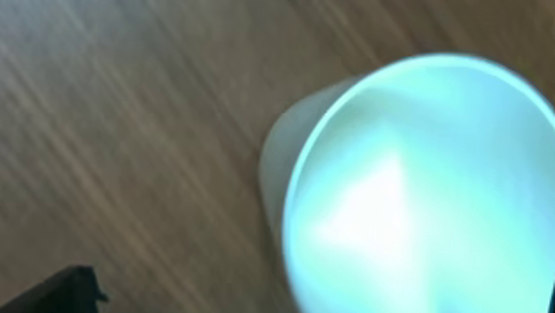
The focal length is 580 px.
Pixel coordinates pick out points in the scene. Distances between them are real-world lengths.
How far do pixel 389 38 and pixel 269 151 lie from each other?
0.065m

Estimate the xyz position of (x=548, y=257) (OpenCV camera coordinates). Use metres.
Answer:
(0.069, 0.026, 0.143)

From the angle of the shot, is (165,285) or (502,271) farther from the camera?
(165,285)

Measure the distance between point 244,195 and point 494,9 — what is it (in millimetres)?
123

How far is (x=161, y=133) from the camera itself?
0.652 feet

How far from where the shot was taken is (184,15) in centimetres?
19.5

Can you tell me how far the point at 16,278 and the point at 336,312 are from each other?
11.3cm

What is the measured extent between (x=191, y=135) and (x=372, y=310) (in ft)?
0.293

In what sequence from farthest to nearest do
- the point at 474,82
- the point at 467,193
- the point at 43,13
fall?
1. the point at 43,13
2. the point at 467,193
3. the point at 474,82

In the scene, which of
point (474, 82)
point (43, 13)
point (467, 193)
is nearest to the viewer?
point (474, 82)

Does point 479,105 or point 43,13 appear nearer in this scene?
point 479,105

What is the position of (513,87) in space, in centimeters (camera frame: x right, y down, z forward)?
(5.6, -1.6, 13.1)

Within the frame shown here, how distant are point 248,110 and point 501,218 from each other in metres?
0.093

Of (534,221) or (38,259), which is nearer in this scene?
(534,221)

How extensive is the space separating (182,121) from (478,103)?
0.100 meters

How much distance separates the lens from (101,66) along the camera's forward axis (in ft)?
0.630

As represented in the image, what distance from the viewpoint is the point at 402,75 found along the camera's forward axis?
0.431 feet

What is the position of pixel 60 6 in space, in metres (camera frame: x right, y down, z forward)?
(-0.069, -0.049, 0.187)

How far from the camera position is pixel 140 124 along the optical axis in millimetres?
197

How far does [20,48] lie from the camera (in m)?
0.186

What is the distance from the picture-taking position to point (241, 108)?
20.3 centimetres

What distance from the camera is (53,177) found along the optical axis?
19.3 cm

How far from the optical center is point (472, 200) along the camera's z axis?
162 millimetres
